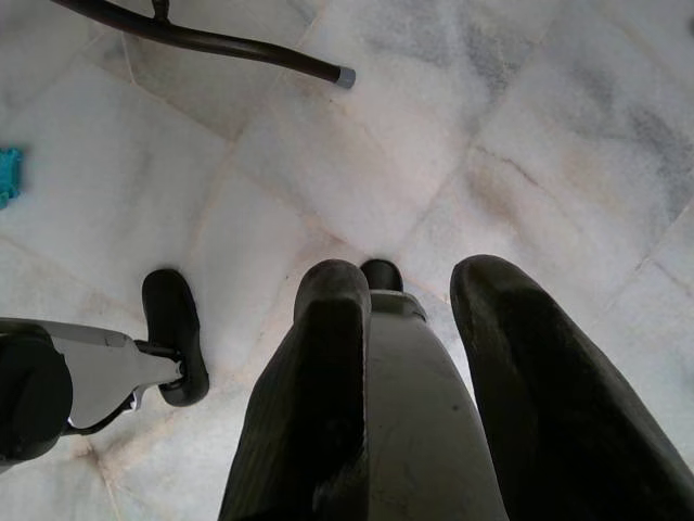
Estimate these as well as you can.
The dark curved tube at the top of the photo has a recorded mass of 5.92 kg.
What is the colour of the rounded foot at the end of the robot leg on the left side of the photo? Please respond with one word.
Black
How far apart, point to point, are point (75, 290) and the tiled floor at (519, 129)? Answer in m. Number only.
0.671
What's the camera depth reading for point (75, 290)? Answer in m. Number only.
0.641
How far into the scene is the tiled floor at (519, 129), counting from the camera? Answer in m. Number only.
0.592
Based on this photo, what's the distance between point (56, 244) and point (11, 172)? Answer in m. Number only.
0.120
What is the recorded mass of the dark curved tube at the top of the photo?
The recorded mass of the dark curved tube is 5.92 kg.
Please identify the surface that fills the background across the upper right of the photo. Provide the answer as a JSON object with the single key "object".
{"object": "tiled floor"}
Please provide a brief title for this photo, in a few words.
Robot Gripper Above Marbled Tiles
